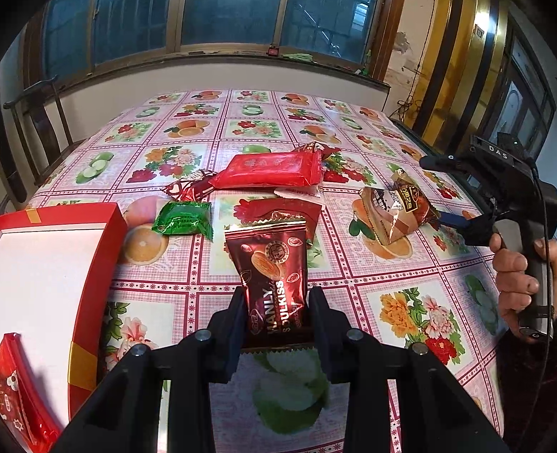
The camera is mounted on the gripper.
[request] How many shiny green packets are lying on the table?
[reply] There is one shiny green packet on the table.
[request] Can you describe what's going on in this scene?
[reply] Several shiny wrapped packets are spread over a table covered with a fruit and flower patterned cloth, with an open red box at the left. Black gripper fingers reach in from the bottom near a dark brown packet, while a hand on the right holds another black gripper device near a brown packet.
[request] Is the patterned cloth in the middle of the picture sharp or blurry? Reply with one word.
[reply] Sharp
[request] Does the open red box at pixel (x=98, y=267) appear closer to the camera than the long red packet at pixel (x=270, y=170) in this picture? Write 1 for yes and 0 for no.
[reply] 1
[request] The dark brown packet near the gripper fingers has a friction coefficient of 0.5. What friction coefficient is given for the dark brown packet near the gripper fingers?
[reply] The dark brown packet's friction coefficient is given as 0.5.
